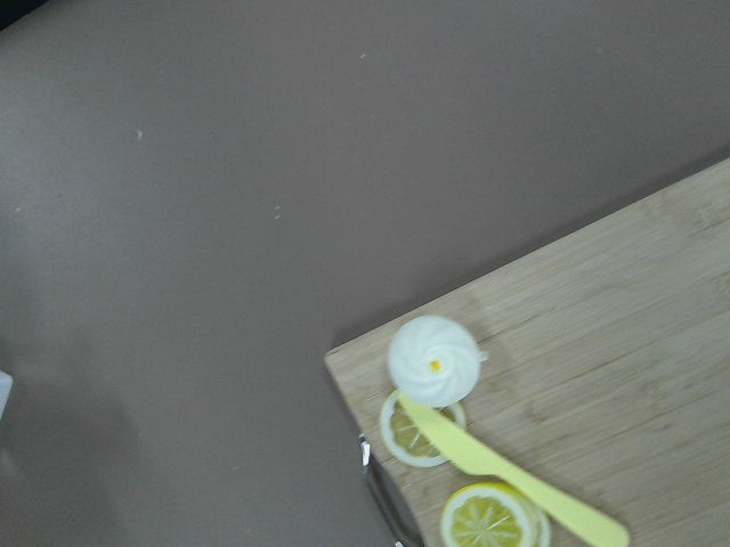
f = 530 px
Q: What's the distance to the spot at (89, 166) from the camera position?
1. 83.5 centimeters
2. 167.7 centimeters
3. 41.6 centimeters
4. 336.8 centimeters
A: 3
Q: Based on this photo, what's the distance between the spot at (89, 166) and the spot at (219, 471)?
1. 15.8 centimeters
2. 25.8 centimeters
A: 2
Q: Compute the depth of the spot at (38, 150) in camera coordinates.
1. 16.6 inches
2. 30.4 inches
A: 1
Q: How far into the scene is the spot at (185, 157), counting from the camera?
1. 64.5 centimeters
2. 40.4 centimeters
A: 2
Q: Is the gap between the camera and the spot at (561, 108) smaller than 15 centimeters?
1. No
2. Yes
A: 1
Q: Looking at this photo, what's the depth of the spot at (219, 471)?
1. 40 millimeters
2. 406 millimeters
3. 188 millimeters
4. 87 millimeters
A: 2
